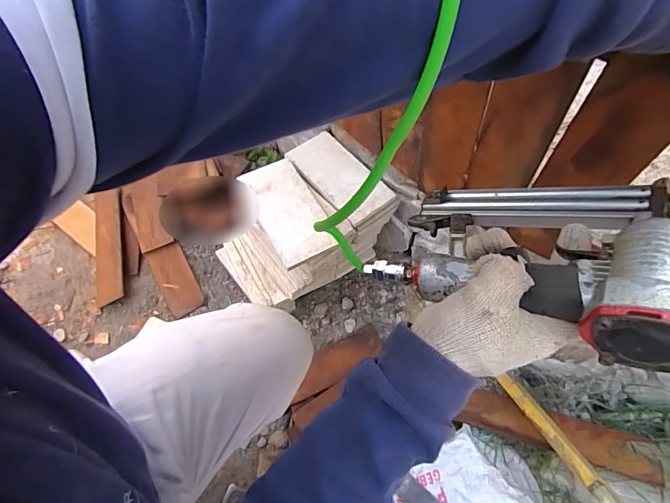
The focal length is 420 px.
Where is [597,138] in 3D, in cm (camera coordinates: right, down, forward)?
(24.7, -10.7, 39.4)

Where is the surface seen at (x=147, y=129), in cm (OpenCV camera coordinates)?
(-8.7, -5.6, 19.4)

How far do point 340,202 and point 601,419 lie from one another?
60.5cm

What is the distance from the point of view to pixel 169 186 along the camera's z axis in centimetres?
100.7

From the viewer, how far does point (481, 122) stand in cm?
48.4

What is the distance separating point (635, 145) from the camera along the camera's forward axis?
377 mm

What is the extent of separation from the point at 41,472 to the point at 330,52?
23.2 centimetres

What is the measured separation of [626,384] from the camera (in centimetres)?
72.3

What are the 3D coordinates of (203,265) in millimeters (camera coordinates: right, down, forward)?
(-300, 31, 949)

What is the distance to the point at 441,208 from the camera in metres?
0.44

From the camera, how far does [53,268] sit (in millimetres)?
963

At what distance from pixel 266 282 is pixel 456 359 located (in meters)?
0.58

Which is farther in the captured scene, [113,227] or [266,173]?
[113,227]

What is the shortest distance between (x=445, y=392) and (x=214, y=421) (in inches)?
11.57

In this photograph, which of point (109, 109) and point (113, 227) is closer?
point (109, 109)

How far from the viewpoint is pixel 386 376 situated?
1.080ft

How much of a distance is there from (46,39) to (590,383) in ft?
2.91

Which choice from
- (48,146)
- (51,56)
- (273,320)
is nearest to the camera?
(51,56)

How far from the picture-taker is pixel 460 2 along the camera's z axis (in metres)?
0.19

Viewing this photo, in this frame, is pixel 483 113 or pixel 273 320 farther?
pixel 273 320

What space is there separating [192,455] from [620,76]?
0.55 m

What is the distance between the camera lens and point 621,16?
195 millimetres

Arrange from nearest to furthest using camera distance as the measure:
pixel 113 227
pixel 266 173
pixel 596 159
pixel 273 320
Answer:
pixel 596 159 < pixel 273 320 < pixel 266 173 < pixel 113 227
